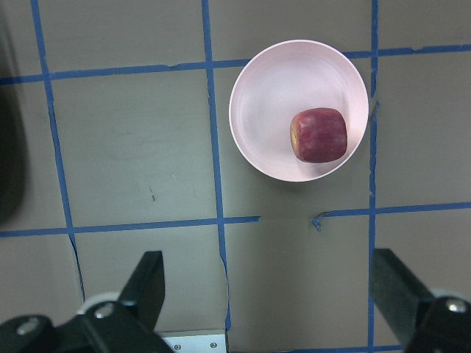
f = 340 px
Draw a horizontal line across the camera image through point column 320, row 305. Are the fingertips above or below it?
Above.
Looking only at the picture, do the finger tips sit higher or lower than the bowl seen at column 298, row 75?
Lower.
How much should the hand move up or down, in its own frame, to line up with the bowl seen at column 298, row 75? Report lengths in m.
Up: 0.110 m.
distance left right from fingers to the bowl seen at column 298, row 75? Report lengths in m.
Right: 0.062 m.
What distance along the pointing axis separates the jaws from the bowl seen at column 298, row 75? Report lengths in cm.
~36.8 cm.
